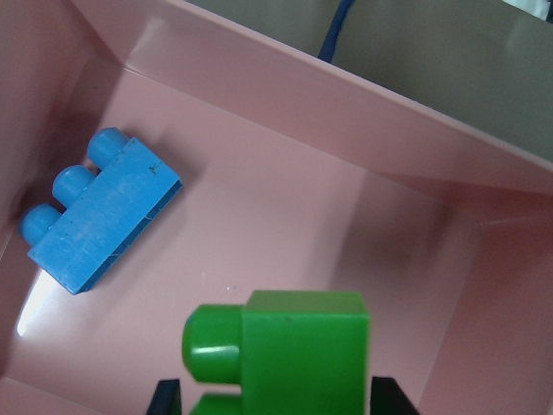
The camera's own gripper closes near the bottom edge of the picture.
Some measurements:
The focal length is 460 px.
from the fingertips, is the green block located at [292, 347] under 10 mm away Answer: no
